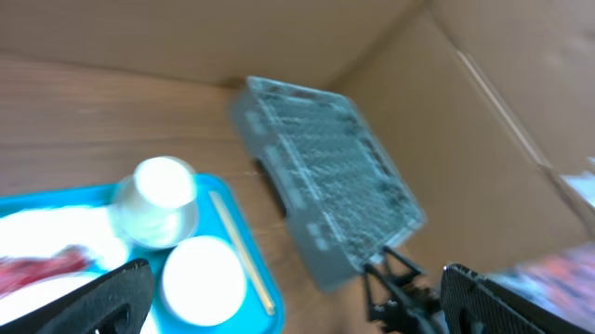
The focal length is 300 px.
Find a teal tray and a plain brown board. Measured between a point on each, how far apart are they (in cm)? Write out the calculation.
Teal tray: pixel (87, 195), depth ≈ 40.2 cm
Plain brown board: pixel (503, 222), depth ≈ 82.9 cm
Difference in the image plane ≈ 85.9 cm
Depth difference = 82.9 − 40.2 = 42.7 cm
Total distance = √(difference in the image plane² + depth difference²) = √(85.9² + 42.7²) = 95.9 cm
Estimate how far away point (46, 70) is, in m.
0.465
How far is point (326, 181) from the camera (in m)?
0.729
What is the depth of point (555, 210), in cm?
76.0
